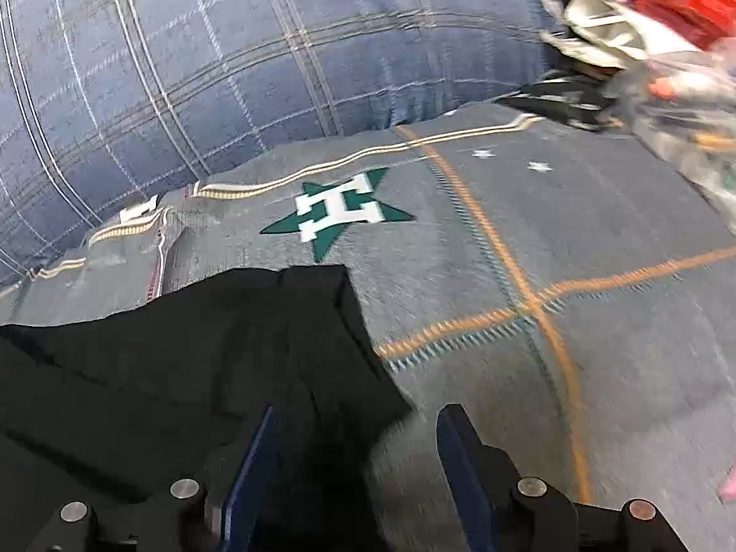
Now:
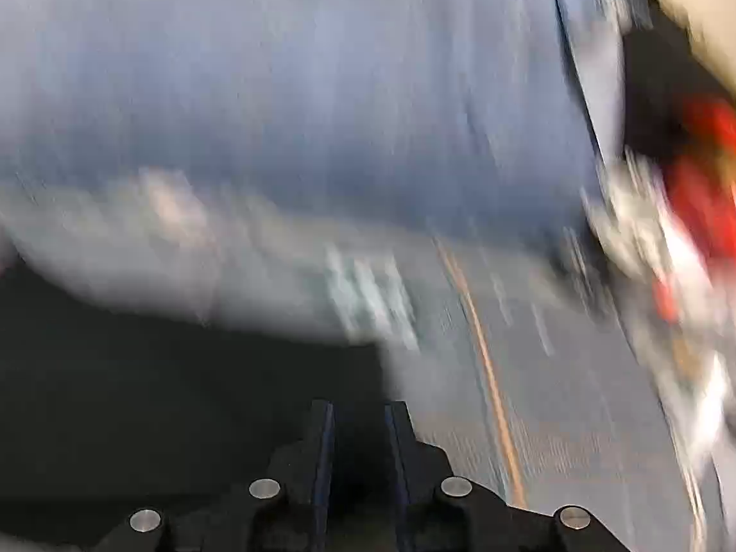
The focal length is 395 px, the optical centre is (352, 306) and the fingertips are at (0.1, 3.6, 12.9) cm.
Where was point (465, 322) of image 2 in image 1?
[443, 186]
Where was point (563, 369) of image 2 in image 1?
[578, 200]
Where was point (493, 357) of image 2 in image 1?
[487, 209]
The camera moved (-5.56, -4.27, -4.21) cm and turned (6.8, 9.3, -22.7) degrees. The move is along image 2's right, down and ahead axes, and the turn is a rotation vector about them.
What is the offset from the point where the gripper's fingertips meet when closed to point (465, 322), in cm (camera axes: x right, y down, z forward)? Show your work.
Same point in image 1: (443, 186)
Lens distortion: small
Without the rotation = (443, 186) rotated by (-6.8, -9.3, 22.7) degrees = (406, 267)
Disparity in x = 406 - 465 = -59 px
Pixels from centre = 406 - 352 = 54 px
Depth = (focal length × move right - pixels from centre × move ahead) / disparity = (395 × (-5.56) - 54 × (-4.21)) / (-59) = (-2196.2 - (-227.34)) / (-59) = -1968.86 / (-59) = 33.4 cm
Right of the camera ≈ 9.8 cm
Down from the camera ≈ 1.4 cm
From the fingertips = (right, down, depth) - fingertips = (9.8, 1.4, 33.4) - (0.1, 3.6, 12.9) = (9.7, -2.2, 20.5) cm
Would the fingertips close on that exact spot? no
